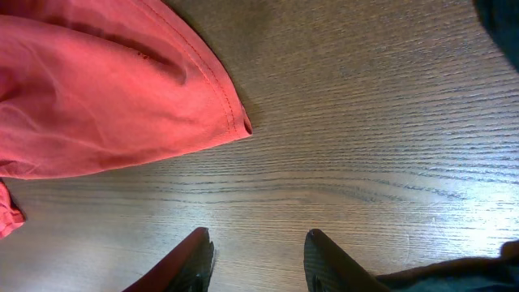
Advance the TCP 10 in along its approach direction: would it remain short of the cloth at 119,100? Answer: No.
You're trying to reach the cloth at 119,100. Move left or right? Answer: Left.
